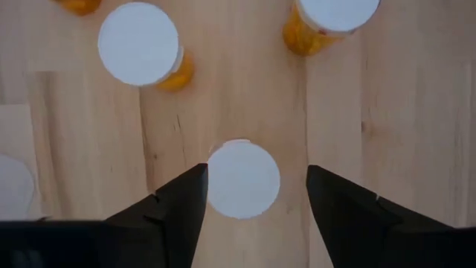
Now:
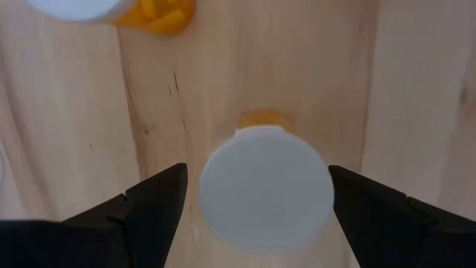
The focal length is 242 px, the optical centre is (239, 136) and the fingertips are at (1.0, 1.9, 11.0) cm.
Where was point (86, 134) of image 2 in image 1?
[107, 159]
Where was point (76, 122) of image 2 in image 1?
[101, 151]
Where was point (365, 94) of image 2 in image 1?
[305, 126]
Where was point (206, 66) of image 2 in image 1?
[200, 111]
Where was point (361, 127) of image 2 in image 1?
[305, 148]
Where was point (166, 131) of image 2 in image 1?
[170, 156]
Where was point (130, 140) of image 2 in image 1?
[142, 163]
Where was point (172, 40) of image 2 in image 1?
[176, 94]
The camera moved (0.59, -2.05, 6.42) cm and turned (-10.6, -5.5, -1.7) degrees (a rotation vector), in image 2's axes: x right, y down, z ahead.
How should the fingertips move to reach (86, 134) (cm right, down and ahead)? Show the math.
Same point in image 1: (107, 159)
Lens distortion: small
With the camera's turn undone = (107, 159) rotated by (10.6, 5.5, 1.7) degrees = (136, 111)
Shift in x = 136 - 86 = 50 px
Pixels from centre = 136 - 239 = -103 px
Depth = (focal length * move right - pixels from centre * move ahead) / shift = (242 * 0.59 - (-103) * 6.42) / 50 = (142.78 - (-661.26)) / 50 = 804.04 / 50 = 16.1 cm
Right of the camera = (x - centre x) * depth / focal length = (86 - 239) * 16.1 / 242 = -10.2 cm
Down from the camera = (y - centre y) * depth / focal length = (134 - 136) * 16.1 / 242 = -0.1 cm
From the fingertips = (right, down, depth) - fingertips = (-10.2, -0.1, 16.1) - (1.0, 1.9, 11.0) = (-11.2, -2.0, 5.1) cm
Between the fingers? no
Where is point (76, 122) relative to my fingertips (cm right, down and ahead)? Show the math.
Same point in image 1: (101, 151)
Lens distortion: small
With the camera's turn undone = (101, 151) rotated by (10.6, 5.5, 1.7) degrees = (130, 103)
Shift in x = 130 - 76 = 54 px
Pixels from centre = 130 - 239 = -109 px
Depth = (focal length * move right - pixels from centre * move ahead) / shift = (242 * 0.59 - (-109) * 6.42) / 54 = (142.78 - (-699.78)) / 54 = 842.56 / 54 = 15.6 cm
Right of the camera ~ -10.7 cm
Down from the camera ~ -0.9 cm
From the fingertips = (right, down, depth) - fingertips = (-10.7, -0.9, 15.6) - (1.0, 1.9, 11.0) = (-11.7, -2.8, 4.6) cm
Between the fingers? no
